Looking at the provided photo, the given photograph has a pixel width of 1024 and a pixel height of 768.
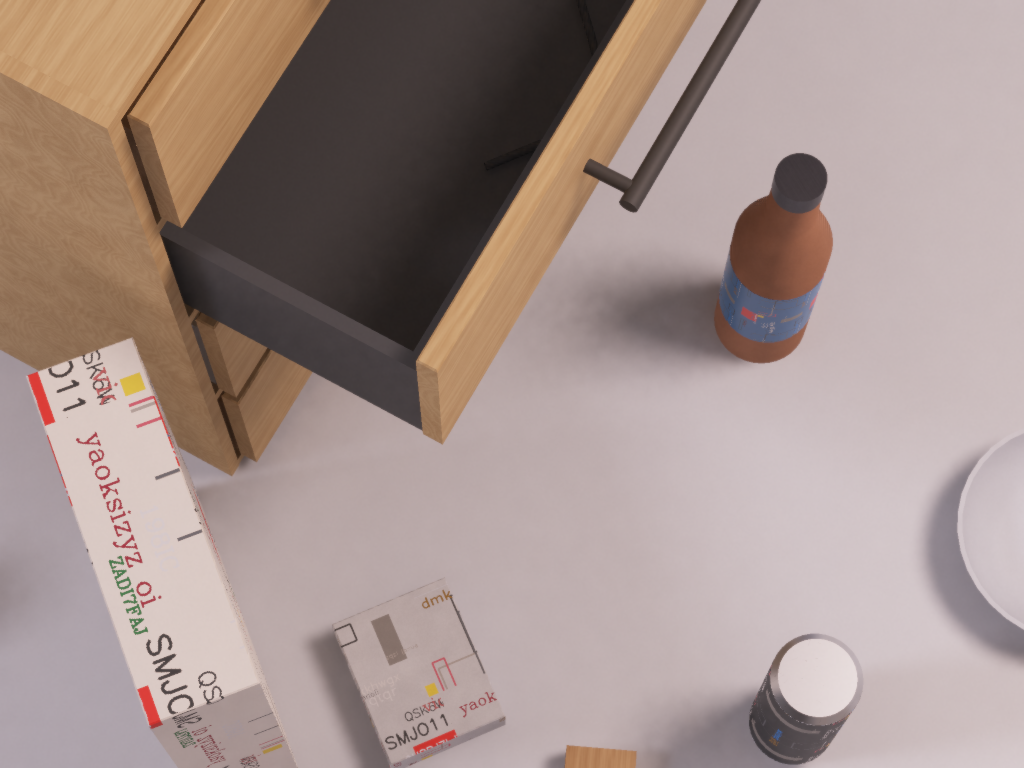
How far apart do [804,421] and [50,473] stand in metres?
0.484

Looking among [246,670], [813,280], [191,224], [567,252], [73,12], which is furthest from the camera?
[567,252]

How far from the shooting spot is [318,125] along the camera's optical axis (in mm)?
1347

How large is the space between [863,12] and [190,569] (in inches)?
26.73

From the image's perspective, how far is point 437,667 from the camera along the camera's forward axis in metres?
1.495

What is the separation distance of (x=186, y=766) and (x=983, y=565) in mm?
517

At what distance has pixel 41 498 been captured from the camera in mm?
1558

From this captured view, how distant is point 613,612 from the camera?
1.536 meters

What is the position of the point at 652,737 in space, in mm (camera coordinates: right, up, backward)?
(87, -218, -1510)

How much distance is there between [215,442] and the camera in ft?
4.925

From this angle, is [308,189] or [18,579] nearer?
[308,189]

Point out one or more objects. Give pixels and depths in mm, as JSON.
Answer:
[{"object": "bottle", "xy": [775, 264], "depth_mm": 1445}, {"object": "can", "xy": [805, 698], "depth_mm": 1383}]

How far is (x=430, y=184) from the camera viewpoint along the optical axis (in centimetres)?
133.6

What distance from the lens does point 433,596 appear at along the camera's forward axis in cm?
150.9

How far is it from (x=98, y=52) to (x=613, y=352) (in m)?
0.583

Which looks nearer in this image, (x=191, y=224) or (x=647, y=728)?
(x=191, y=224)

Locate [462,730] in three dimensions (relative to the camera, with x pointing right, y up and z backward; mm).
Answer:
(-30, -210, -1483)

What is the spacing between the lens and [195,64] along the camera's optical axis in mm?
1094
